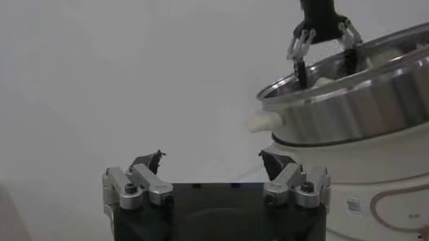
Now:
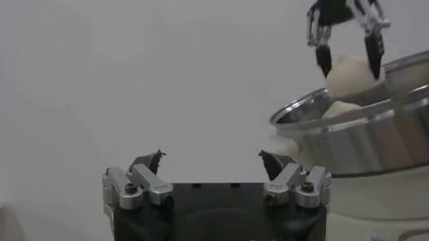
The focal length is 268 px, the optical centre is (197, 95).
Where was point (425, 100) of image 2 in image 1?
[399, 70]
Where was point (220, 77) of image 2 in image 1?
[210, 57]
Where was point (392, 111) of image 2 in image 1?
[370, 81]
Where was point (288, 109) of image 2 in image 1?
[274, 87]
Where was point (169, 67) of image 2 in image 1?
[160, 47]
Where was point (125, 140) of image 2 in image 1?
[117, 119]
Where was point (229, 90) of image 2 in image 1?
[220, 70]
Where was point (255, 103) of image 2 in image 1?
[244, 83]
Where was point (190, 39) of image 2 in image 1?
[181, 19]
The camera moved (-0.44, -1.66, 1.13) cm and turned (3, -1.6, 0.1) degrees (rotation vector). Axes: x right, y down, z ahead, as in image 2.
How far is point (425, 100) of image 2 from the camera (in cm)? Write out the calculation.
Same point in image 1: (399, 70)
Lens distortion: small
Corrected for the turn = (399, 70) rotated by (-3, 1.6, -0.1) degrees = (410, 83)
Disparity in y = 83 - 100 = -17 px
Pixels from centre = 83 - 95 = -12 px
Depth = (focal length * move down - pixels from centre * move ahead) / disparity = (268 * (-1.66) - (-12) * 1.13) / (-17) = (-444.88 - (-13.56)) / (-17) = -431.32 / (-17) = 25.4 cm
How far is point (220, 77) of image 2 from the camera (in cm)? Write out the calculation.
Same point in image 1: (210, 57)
Lens distortion: small
Corrected for the turn = (210, 57) rotated by (-3, 1.6, -0.1) degrees = (217, 71)
Disparity in y = 71 - 77 = -6 px, too small to triangulate
Depth ~ 70.7 cm
